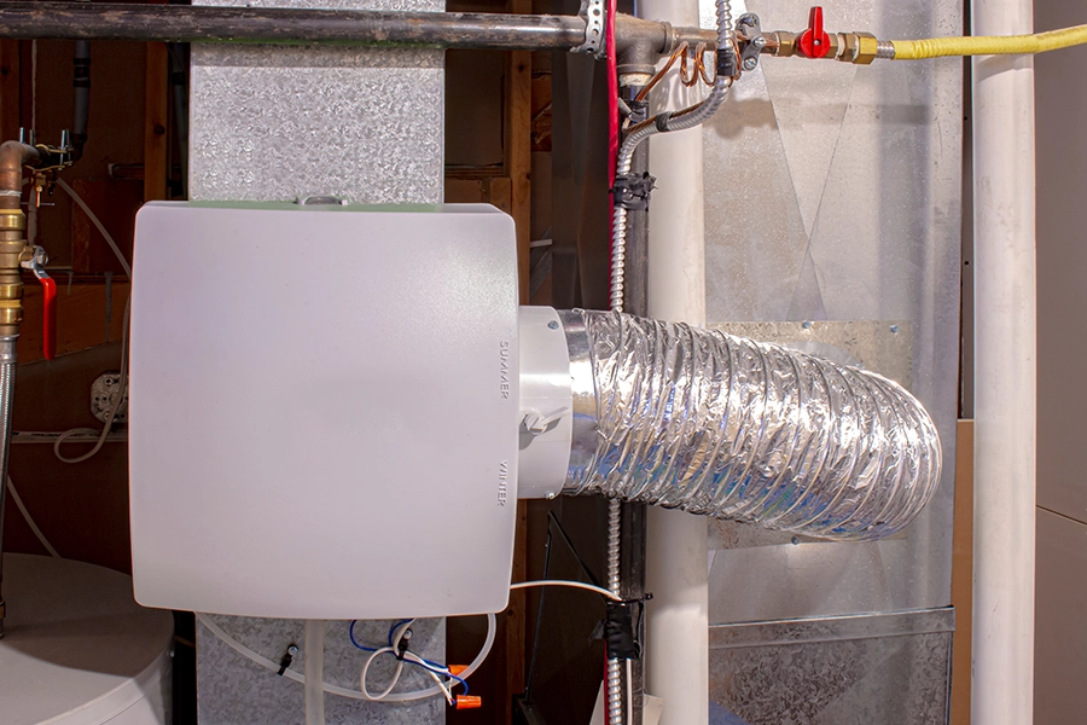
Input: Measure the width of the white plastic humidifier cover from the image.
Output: 31.3 cm
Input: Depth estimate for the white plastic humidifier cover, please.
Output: 72.9 cm
